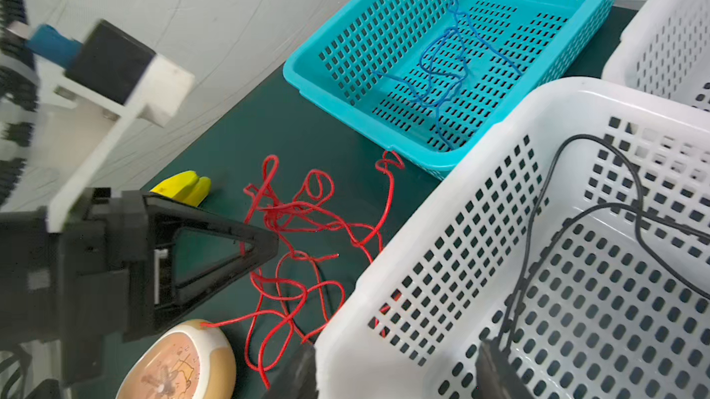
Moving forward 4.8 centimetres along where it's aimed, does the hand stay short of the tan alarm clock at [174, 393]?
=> Yes
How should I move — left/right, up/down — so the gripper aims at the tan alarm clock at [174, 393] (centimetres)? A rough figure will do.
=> 19 centimetres to the left and 21 centimetres down, roughly.
